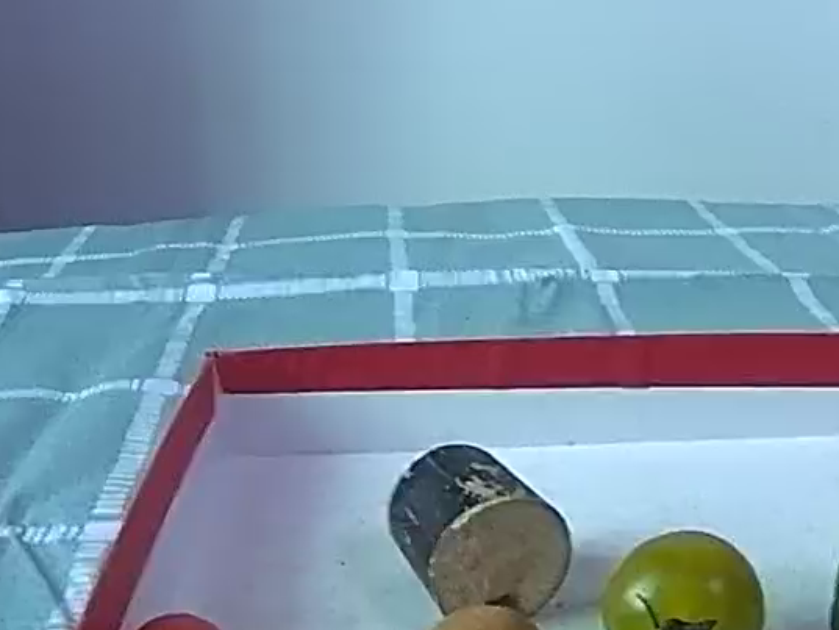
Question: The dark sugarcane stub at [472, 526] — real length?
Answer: ~45 millimeters

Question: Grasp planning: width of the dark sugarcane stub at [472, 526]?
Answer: ~32 millimeters

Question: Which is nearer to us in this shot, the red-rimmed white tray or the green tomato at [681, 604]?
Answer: the green tomato

